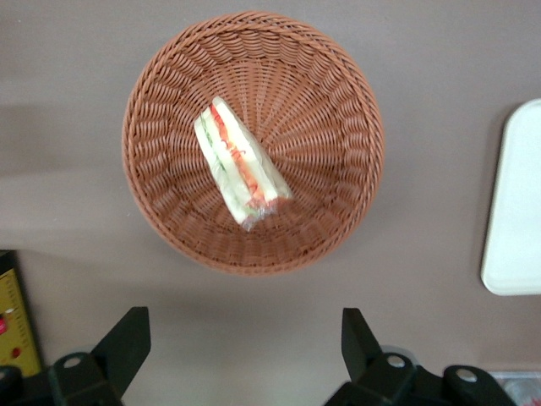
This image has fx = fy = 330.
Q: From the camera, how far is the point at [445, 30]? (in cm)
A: 37.4 cm
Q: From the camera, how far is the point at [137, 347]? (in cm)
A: 13.5 cm
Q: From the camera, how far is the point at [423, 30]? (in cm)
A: 37.4 cm
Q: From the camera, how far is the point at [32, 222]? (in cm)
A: 45.1 cm
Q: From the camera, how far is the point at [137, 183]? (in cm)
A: 37.6 cm
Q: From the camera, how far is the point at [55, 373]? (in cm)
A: 9.9 cm
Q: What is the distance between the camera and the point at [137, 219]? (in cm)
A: 44.8 cm
